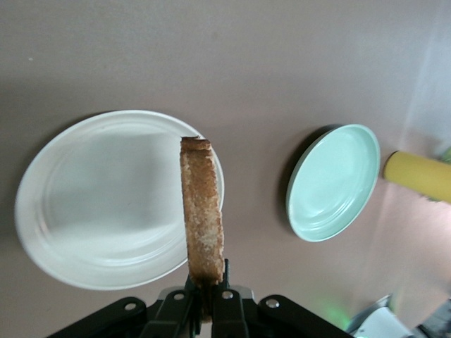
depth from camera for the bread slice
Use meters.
0.119
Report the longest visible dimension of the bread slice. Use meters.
0.070
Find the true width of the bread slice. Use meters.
0.016
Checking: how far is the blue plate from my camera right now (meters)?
0.457
